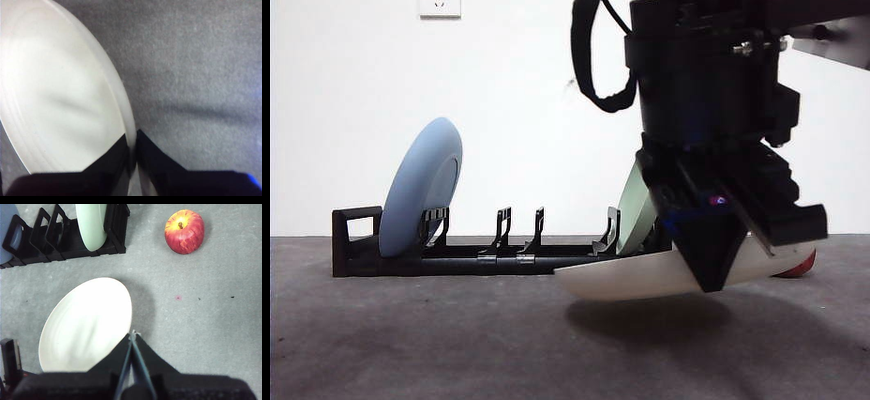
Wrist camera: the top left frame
Question: Find the depth of the spot at (189,74).
(A) 3.3 inches (B) 0.9 inches (C) 6.4 inches (D) 1.7 inches
Answer: C

Question: Could you check if the spot at (70,23) is closer to the camera than 3 inches?
(A) Yes (B) No
Answer: B

Question: Say how far the plate at (61,94) is from the spot at (248,42).
(A) 6.2 inches (B) 12.2 inches
Answer: A

Question: Report the point-to-point distance between the spot at (70,23) and the spot at (35,41).
(A) 0.9 inches (B) 1.7 inches
Answer: B

Question: Camera distance of the plate at (61,94)?
(A) 3.1 inches (B) 6.4 inches (C) 13.1 inches (D) 27.0 inches
Answer: B

Question: Estimate the camera's range to the spot at (178,56).
(A) 2.3 inches (B) 6.5 inches (C) 3.9 inches
Answer: B

